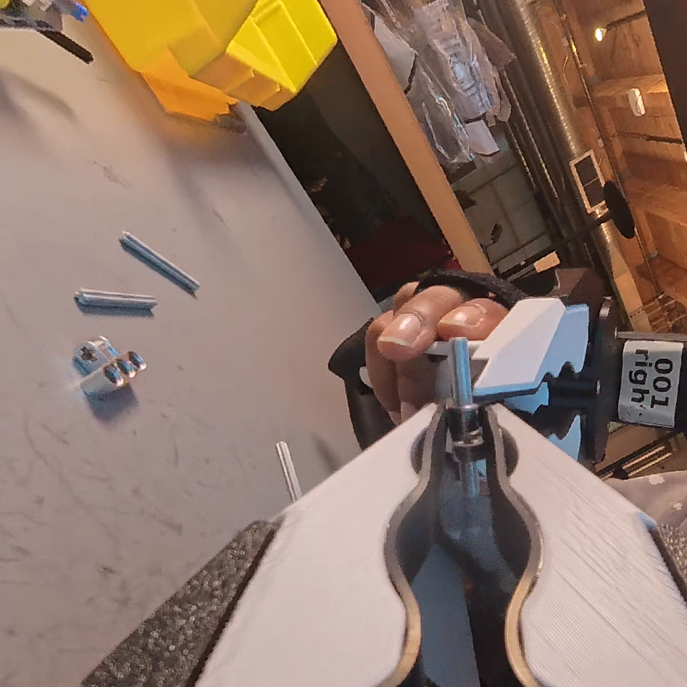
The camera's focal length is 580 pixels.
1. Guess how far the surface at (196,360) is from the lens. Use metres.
0.257
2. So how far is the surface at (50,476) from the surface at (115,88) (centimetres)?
25.8
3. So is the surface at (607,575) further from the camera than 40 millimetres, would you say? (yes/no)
yes
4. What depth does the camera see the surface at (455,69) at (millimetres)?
711
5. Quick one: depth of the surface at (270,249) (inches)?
17.5
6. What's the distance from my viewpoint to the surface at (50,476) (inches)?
6.2
